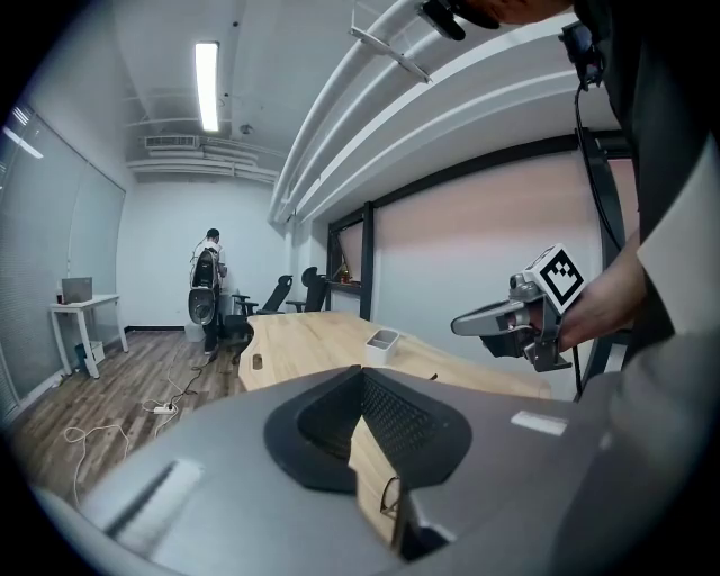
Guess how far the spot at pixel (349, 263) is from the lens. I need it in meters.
2.28 meters.
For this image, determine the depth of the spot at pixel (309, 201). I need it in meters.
2.18 meters.
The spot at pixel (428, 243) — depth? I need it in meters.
1.19 meters.
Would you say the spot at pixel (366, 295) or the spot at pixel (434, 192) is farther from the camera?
The spot at pixel (366, 295).
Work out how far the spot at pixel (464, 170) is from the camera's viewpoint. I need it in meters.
0.88 meters.
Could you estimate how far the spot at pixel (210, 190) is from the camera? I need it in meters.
2.22 meters.
